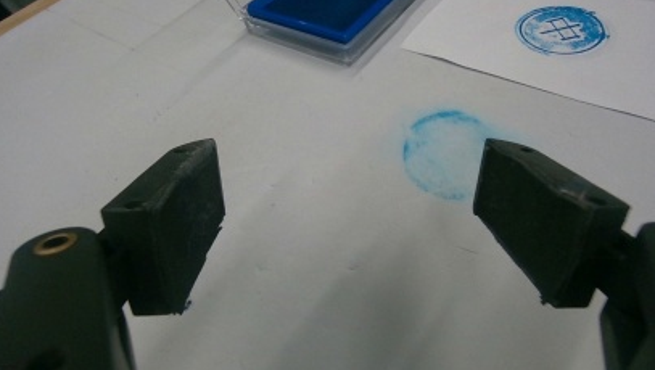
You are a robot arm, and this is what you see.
The depth of the spot at pixel (147, 251) is 2.8 inches.
The straight-line distance between the spot at pixel (147, 251) and the spot at pixel (210, 118) is 5.4 inches.
Measured from the camera, the spot at pixel (478, 111) sits behind the spot at pixel (591, 256) by 3.7 inches.
The spot at pixel (494, 134) is at a depth of 6.1 inches.
